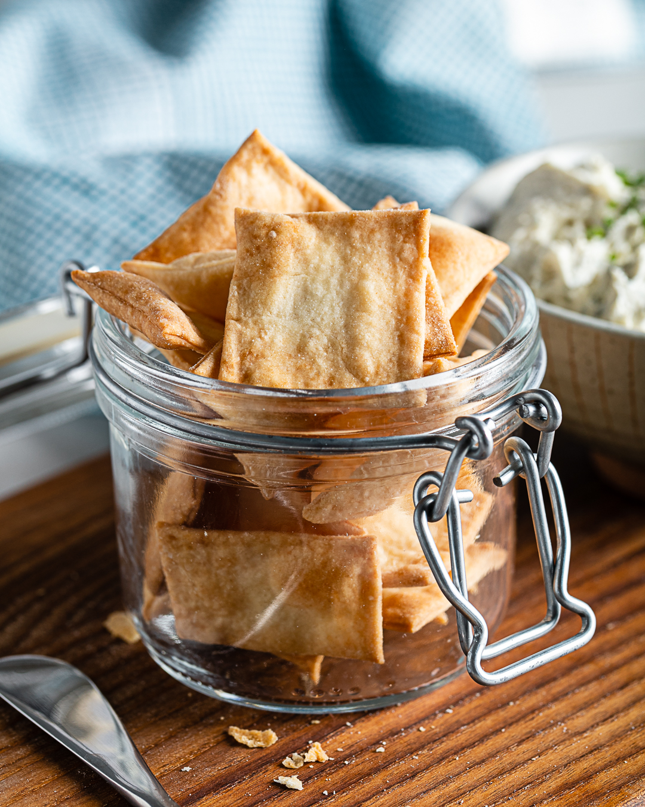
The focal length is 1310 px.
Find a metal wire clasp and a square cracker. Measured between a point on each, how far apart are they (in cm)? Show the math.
Metal wire clasp: pixel (552, 571), depth ≈ 30.3 cm
Square cracker: pixel (275, 592), depth ≈ 30.6 cm
Offset in the image plane ≈ 6.4 cm
Depth offset = 30.6 − 30.3 = 0.3 cm
Distance = √(offset in the image plane² + depth offset²) = √(6.4² + 0.3²) = 6.4 cm
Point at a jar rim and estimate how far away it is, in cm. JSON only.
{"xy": [174, 382], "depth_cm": 29.5}
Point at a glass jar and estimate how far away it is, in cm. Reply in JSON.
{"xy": [306, 520], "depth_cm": 30.0}
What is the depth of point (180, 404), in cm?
29.9
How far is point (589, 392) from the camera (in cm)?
38.9
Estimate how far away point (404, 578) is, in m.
0.309
